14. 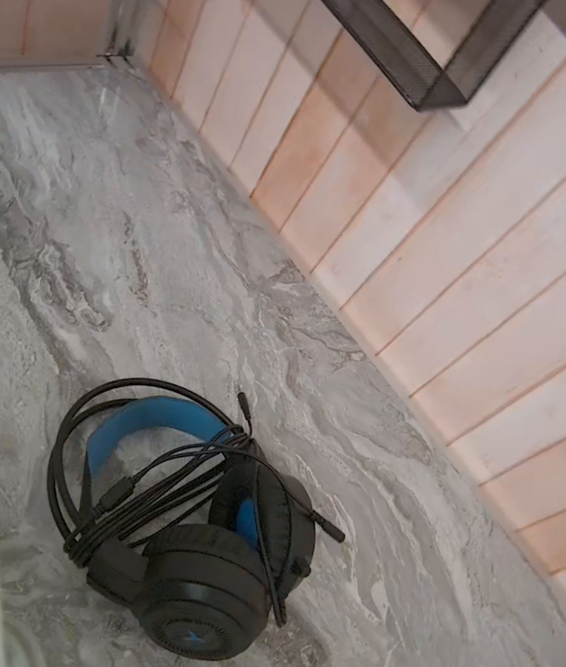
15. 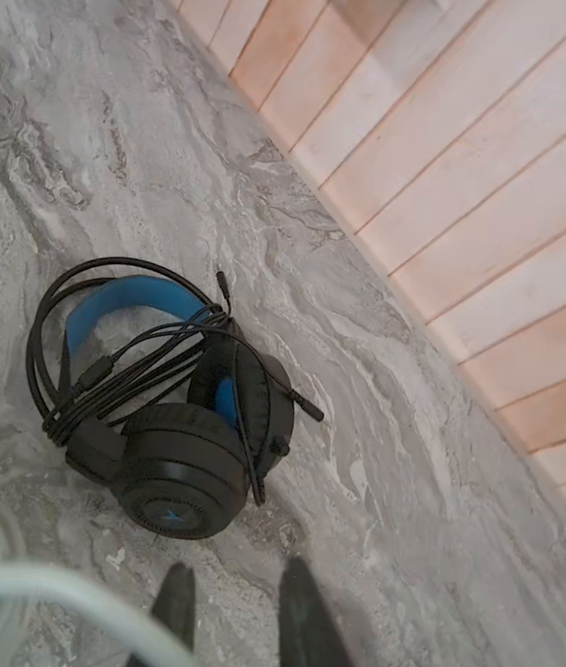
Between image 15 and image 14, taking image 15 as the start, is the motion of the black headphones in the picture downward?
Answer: Yes
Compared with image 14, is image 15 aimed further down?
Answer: Yes
